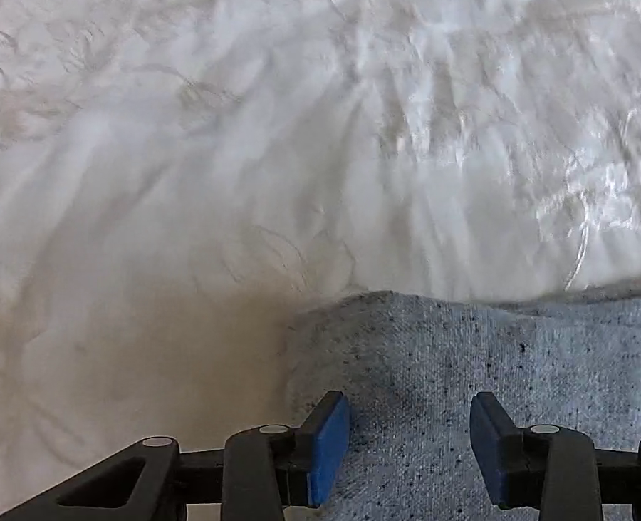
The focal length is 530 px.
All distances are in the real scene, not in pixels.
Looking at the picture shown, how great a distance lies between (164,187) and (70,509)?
0.198m

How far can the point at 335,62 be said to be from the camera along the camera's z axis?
0.300 metres

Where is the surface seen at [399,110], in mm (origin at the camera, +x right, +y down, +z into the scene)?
(41, -82, 281)

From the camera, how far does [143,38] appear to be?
1.022ft

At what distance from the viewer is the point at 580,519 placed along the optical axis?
0.063m

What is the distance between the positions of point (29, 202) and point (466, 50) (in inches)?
10.63

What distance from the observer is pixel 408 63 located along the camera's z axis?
30.2cm

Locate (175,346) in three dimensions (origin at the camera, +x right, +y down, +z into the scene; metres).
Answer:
(-0.060, 0.034, 0.211)

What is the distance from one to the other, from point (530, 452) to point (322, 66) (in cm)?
25.6

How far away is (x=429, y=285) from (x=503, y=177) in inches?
3.04

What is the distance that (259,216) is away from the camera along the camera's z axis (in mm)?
243

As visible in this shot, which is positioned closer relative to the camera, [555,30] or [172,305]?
[172,305]

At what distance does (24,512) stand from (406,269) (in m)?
0.187

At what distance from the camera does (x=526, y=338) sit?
197 millimetres

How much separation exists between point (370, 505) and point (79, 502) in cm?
11.0

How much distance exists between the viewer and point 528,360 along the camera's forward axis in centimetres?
19.1

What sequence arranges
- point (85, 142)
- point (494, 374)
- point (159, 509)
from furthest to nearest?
point (85, 142)
point (494, 374)
point (159, 509)

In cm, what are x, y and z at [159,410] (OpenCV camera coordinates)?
(-6.4, 5.7, 19.7)

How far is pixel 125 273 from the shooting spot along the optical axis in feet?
0.745

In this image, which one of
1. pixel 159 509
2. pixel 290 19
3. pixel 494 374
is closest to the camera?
pixel 159 509

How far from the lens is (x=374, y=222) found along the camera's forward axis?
24.3 cm

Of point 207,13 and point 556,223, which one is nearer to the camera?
point 556,223
